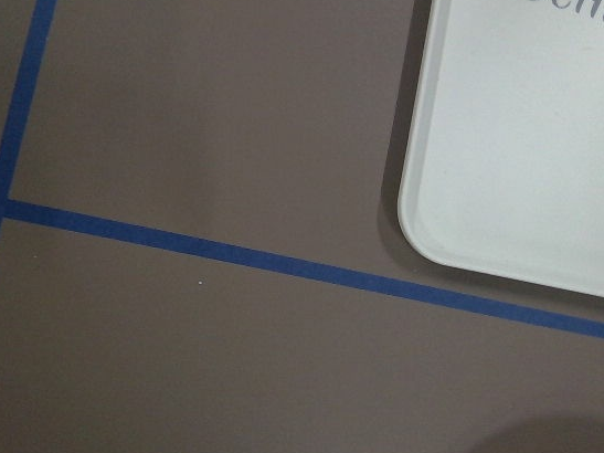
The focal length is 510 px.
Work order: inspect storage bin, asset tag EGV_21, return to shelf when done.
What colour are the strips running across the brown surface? The strips are blue.
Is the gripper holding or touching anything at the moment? Nothing that can be seen
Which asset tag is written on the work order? EGV_21
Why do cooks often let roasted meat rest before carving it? Resting helps the meat keep more of its juices when it is cut.
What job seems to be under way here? Unclear; no action is visible
What margin of depth does the cream tray near (x=531, y=132) have over the surface at (x=59, y=399)? Reply in plain English. I'd say 6.6 cm.
